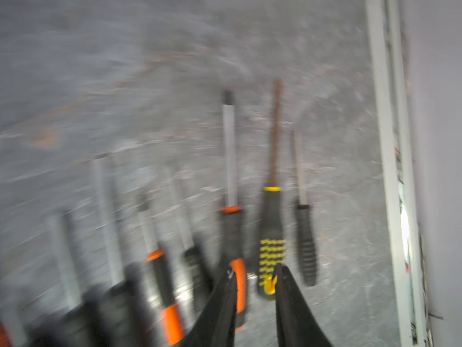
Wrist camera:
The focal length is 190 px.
<question>For someone standing behind the camera and facing the same way, is the orange-collared chrome-shafted screwdriver at x=231, y=216 to their left or right of the slim flat-blade screwdriver at x=304, y=236?
[a] right
[b] left</question>
<answer>b</answer>
<question>Relative to the slim flat-blade screwdriver at x=304, y=236, is the camera's pointing error a rightward one?
[a] no
[b] yes</question>
<answer>a</answer>
